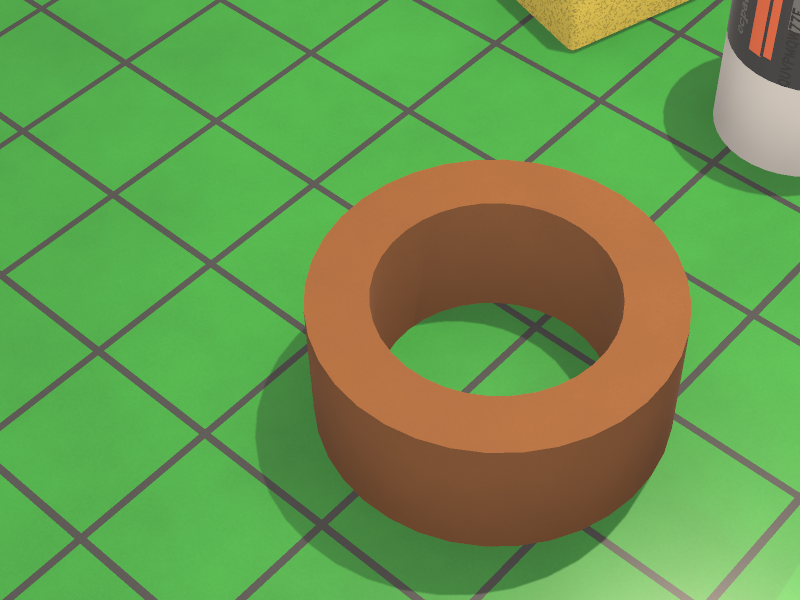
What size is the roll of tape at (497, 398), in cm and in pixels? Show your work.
True size ~ 12.4 cm
Edges: (497, 160), (497, 545)
Size in the image = 545 - 160 = 385 px
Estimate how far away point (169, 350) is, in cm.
52.0
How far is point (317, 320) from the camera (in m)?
0.464
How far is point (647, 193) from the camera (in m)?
0.562
